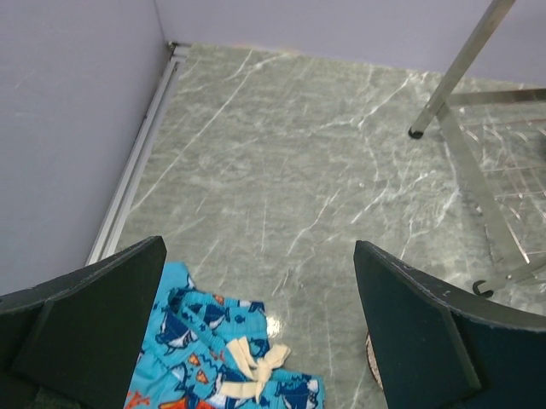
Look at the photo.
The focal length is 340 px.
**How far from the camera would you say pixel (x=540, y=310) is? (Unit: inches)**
Looking through the camera, pixel (x=540, y=310) is about 16.5 inches away.

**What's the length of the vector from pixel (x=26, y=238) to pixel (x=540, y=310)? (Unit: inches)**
The distance of pixel (x=26, y=238) from pixel (x=540, y=310) is about 24.0 inches.

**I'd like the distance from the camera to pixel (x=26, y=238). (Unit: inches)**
The camera is separated from pixel (x=26, y=238) by 13.5 inches.

